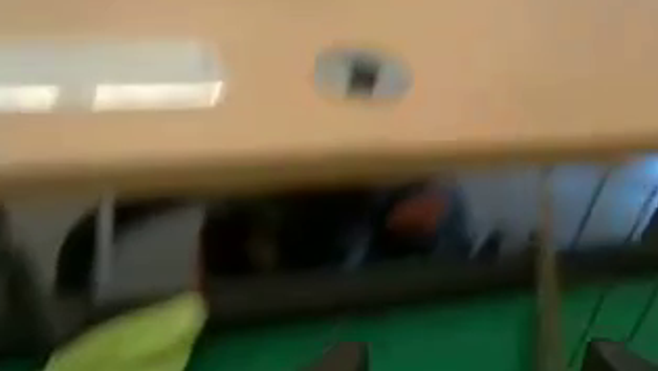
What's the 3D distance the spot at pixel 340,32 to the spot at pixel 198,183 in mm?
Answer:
The distance from the spot at pixel 340,32 to the spot at pixel 198,183 is 251mm.
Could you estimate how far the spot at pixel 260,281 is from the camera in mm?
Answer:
The z-distance from the camera to the spot at pixel 260,281 is 402mm.
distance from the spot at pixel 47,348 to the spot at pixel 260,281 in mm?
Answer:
The real-world distance between the spot at pixel 47,348 and the spot at pixel 260,281 is approximately 118mm.
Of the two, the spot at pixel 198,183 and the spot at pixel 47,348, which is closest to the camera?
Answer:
The spot at pixel 198,183 and the spot at pixel 47,348 differ in depth, and the closer of them is the spot at pixel 47,348.
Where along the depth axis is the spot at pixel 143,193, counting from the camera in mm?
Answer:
Measured from the camera, the spot at pixel 143,193 is 449mm away.
